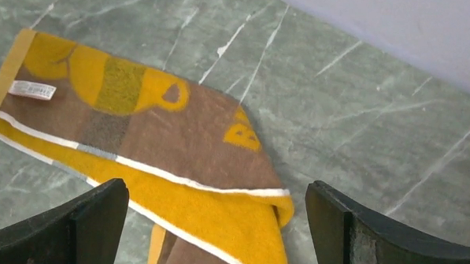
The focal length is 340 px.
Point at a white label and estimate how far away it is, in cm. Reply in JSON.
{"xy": [34, 90], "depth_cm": 38.3}
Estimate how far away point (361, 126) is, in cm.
34.7
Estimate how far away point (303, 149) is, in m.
0.346
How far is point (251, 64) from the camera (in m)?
0.377
